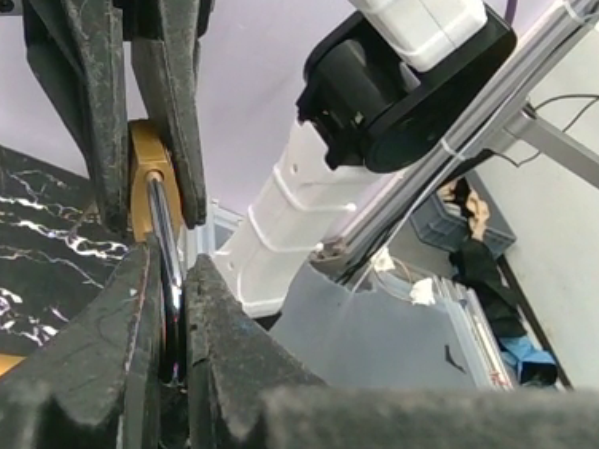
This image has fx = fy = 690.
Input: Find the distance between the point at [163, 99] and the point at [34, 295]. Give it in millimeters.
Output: 563mm.
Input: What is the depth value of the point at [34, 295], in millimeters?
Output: 672mm.
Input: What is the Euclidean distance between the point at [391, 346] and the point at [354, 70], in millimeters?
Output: 571mm.
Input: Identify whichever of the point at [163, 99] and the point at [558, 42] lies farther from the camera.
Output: The point at [558, 42].
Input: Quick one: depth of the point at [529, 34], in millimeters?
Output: 815mm.
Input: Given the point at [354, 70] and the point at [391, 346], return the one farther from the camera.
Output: The point at [391, 346].
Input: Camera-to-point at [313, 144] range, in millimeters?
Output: 517mm.
